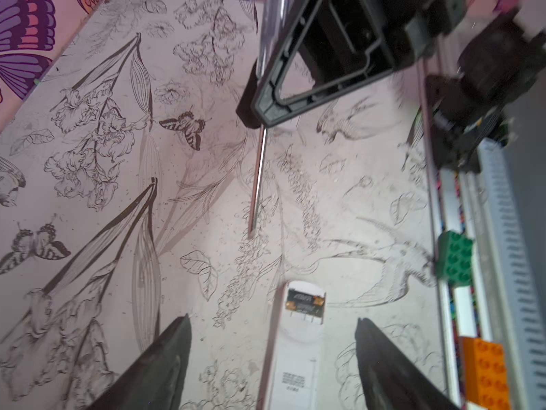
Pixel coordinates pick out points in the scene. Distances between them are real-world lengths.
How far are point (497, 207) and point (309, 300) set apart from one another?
32.4 centimetres

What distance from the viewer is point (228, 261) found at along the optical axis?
31.6cm

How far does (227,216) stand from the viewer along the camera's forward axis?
1.112 ft

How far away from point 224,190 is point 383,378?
0.309 meters

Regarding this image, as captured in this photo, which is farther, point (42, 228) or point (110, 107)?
point (110, 107)

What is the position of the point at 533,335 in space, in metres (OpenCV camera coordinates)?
(0.326, 0.153, 0.294)

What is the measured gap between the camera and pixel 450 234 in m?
0.319

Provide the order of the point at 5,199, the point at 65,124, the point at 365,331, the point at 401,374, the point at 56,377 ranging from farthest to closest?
1. the point at 65,124
2. the point at 5,199
3. the point at 56,377
4. the point at 365,331
5. the point at 401,374

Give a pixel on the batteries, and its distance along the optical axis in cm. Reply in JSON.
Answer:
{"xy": [305, 303], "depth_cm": 28.9}

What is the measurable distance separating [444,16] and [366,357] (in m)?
0.146

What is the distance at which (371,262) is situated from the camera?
323 mm

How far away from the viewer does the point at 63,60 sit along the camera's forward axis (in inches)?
17.37

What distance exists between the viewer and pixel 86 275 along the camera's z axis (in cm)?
30.3

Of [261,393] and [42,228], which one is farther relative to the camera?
[42,228]

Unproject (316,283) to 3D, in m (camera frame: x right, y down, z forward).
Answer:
(0.058, 0.098, 0.312)

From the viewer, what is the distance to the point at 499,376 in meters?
0.262

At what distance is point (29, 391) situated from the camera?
0.258m

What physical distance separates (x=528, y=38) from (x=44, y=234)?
2.158 feet

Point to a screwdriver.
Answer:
[258,178]
